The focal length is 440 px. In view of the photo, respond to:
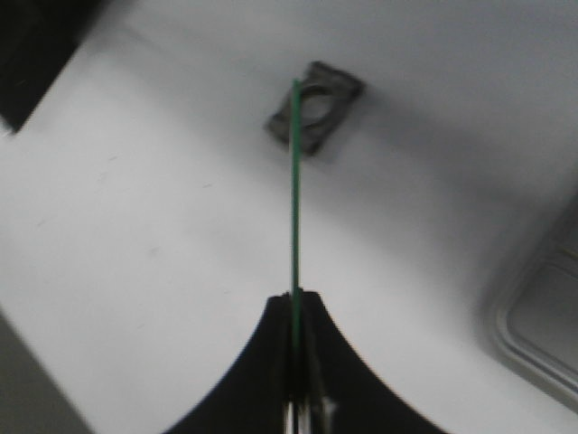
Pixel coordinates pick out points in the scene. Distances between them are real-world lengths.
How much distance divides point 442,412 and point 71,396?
0.234 metres

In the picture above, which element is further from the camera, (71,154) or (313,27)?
(71,154)

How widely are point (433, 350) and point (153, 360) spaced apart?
0.169 metres

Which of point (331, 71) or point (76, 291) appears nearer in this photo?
point (331, 71)

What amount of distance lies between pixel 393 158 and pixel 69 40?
1.001ft

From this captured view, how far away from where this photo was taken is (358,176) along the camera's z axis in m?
0.262

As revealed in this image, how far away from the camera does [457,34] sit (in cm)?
26.2

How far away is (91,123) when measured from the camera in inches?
14.19

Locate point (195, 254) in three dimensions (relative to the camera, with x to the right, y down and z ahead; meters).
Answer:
(-0.059, 0.031, 0.290)

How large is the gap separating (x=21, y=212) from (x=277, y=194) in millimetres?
226

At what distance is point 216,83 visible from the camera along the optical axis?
322mm

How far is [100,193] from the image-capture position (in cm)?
33.6

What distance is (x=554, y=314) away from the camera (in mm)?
206

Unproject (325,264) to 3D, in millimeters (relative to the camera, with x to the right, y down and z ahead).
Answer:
(23, 33, 256)

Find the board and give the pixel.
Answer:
(294,180)

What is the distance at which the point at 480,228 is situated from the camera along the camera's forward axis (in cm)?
23.0

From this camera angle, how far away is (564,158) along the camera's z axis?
0.733ft

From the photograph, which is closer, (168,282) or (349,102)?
(349,102)
